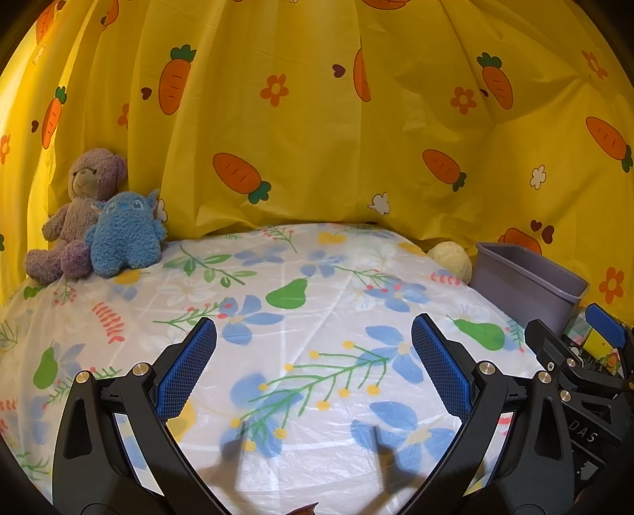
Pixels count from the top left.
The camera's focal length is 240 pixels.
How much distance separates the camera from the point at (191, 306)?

Roughly 314 mm

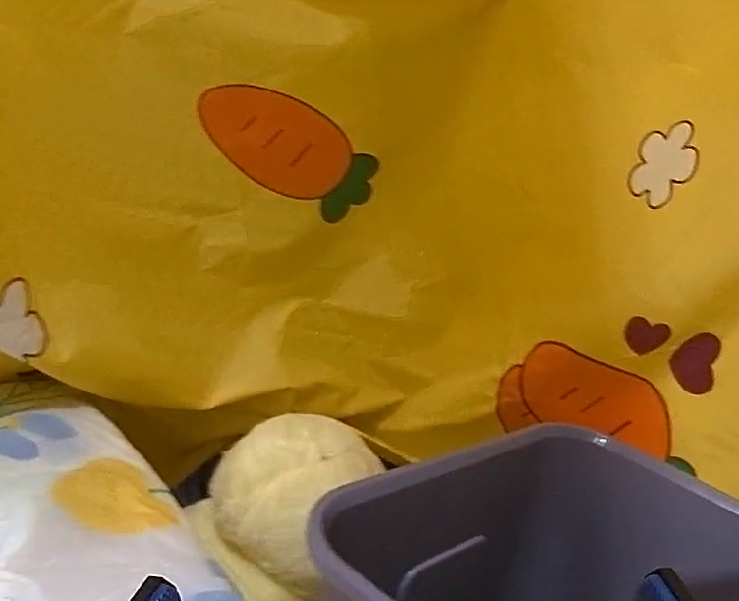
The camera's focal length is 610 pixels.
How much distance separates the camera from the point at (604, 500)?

Roughly 338 mm

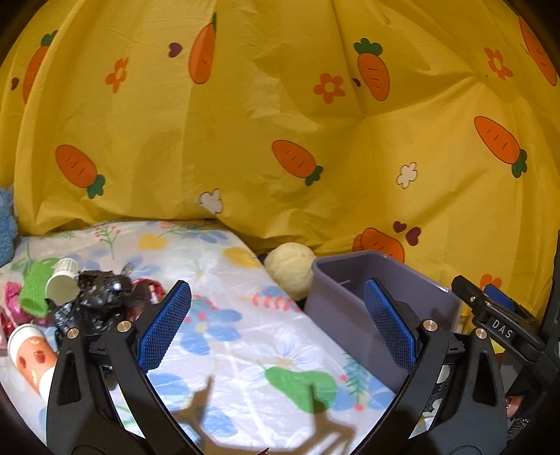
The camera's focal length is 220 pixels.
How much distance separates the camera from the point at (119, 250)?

Roughly 319 mm

